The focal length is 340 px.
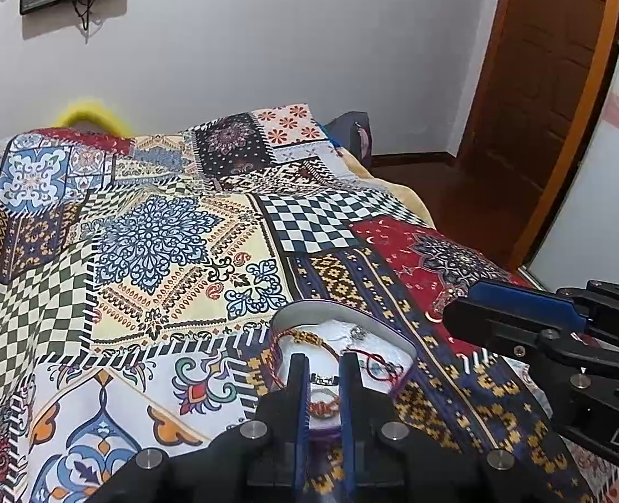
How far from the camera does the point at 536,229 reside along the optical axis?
102.8 cm

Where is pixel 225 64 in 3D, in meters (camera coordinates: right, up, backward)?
(-0.340, 0.749, -1.185)

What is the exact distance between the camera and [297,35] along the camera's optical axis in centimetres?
123.1

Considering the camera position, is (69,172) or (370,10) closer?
(69,172)

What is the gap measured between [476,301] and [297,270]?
0.629ft

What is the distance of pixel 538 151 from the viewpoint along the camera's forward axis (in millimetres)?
1448

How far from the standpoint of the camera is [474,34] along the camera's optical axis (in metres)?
1.559

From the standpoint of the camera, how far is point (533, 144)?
1472mm

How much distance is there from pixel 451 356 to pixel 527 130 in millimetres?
1799

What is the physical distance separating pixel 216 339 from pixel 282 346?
60 millimetres

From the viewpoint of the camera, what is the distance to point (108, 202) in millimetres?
423

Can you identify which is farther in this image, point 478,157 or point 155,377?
point 478,157

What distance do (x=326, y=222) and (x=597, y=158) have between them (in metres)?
1.024

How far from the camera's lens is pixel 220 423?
192 millimetres

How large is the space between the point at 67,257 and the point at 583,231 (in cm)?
129.9

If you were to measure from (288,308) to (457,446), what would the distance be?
14.8 centimetres

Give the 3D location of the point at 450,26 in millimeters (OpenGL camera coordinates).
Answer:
(749, 1266, -1469)

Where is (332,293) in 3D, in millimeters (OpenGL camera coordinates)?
(19, -35, -283)

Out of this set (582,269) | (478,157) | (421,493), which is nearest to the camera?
(421,493)

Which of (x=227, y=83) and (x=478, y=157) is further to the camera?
(x=478, y=157)

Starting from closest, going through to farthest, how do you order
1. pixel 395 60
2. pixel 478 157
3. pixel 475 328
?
1. pixel 475 328
2. pixel 395 60
3. pixel 478 157

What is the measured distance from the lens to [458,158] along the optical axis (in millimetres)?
2024

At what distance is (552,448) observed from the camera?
6.39 inches
